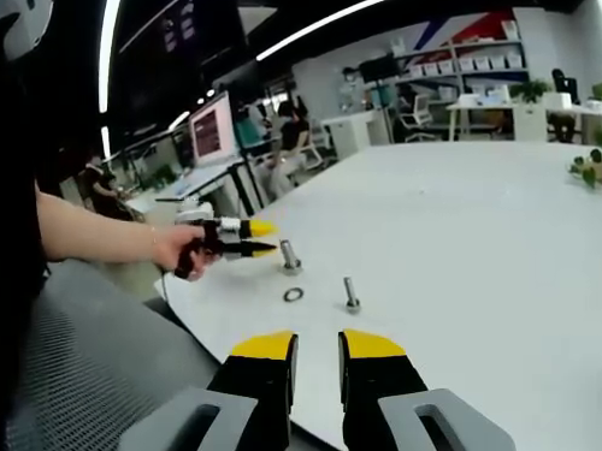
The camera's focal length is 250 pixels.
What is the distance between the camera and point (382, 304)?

About 33.3 centimeters.

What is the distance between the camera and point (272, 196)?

About 266.6 centimeters.

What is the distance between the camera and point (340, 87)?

About 508.5 centimeters.

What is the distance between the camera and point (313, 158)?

About 280.2 centimeters.

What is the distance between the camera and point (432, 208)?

About 52.2 centimeters.

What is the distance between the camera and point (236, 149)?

About 80.7 centimeters.

